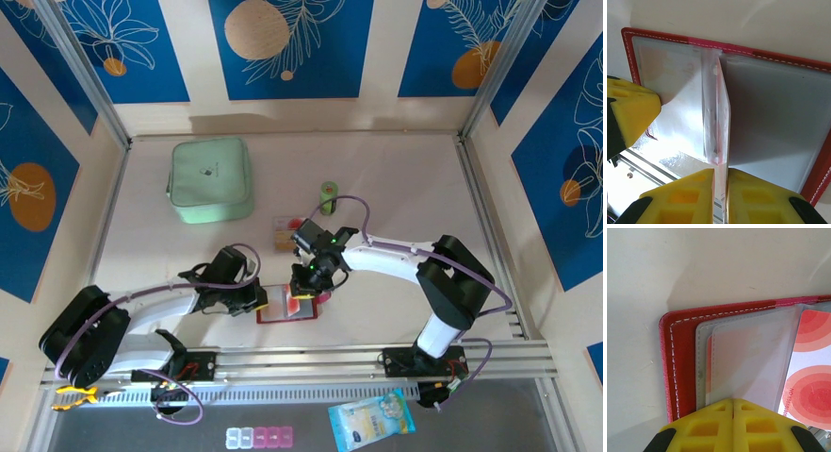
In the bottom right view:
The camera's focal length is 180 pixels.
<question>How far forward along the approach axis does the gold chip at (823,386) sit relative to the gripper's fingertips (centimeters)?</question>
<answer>2.4 cm.</answer>
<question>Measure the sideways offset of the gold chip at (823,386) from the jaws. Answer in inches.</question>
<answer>Right 2.3 in.</answer>
